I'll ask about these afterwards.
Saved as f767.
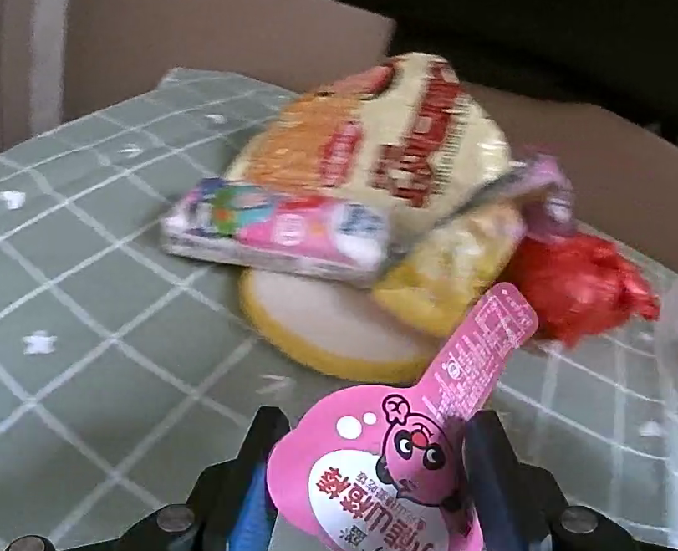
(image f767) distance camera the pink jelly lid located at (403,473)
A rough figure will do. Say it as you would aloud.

one hundred millimetres

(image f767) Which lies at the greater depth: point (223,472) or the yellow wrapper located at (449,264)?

the yellow wrapper located at (449,264)

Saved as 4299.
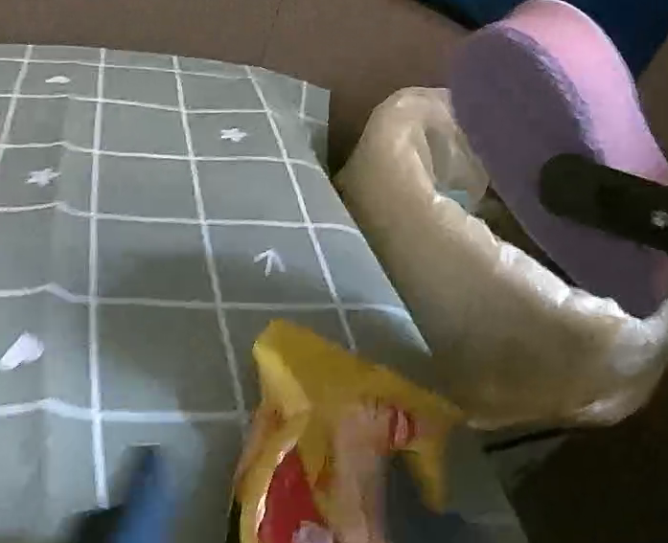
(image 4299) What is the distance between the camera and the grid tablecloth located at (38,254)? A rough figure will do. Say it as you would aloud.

two hundred one millimetres

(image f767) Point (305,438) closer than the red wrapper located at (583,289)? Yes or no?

yes

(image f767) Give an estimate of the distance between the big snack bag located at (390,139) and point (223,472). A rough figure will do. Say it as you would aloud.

two hundred thirty-seven millimetres

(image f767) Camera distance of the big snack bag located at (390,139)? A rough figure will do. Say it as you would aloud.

two hundred ninety-one millimetres

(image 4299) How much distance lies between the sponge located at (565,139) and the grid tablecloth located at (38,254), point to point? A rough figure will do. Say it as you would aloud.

one hundred eighty-five millimetres

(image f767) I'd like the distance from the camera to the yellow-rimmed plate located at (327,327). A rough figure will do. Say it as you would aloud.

two hundred twenty millimetres

